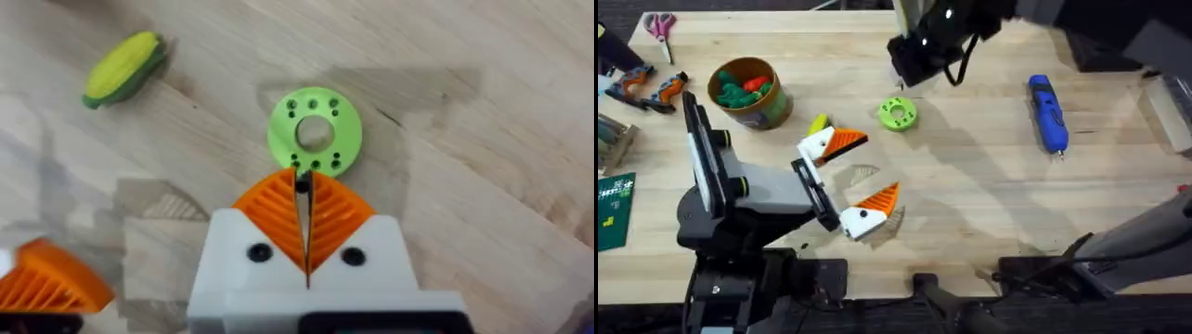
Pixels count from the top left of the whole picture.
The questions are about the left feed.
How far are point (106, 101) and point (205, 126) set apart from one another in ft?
0.304

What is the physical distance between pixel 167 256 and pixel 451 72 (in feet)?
1.146

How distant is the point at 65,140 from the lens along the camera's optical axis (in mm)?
358

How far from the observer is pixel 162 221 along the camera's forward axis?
366mm

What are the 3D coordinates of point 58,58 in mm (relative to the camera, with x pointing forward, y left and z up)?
(343, 245, 106)

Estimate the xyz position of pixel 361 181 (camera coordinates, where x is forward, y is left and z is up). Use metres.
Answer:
(0.344, -0.061, -0.019)

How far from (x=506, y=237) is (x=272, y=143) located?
10.03 inches

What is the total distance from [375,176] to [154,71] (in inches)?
9.62

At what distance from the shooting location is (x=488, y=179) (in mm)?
335

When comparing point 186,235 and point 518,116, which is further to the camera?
point 186,235

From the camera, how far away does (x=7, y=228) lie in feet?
1.251

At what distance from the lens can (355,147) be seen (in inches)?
12.56

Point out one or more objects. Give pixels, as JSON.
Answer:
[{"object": "small dark screw", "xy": [302, 182]}]

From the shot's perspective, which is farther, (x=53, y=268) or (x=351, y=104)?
(x=351, y=104)

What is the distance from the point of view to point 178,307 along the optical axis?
0.384m

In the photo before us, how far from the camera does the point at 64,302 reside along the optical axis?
19.8 cm

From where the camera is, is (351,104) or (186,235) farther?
(186,235)

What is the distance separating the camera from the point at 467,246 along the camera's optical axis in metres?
0.348
